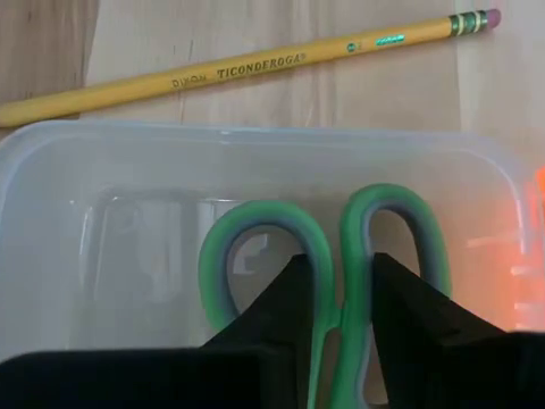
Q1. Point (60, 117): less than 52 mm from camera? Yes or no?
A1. No.

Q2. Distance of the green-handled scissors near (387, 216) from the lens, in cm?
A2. 11.6 cm.

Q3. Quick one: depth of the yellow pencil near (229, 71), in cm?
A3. 12.9 cm.

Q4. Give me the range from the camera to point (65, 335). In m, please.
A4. 0.113 m.

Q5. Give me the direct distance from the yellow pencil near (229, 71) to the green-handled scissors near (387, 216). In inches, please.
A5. 2.9 in.

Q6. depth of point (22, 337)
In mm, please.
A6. 111 mm.

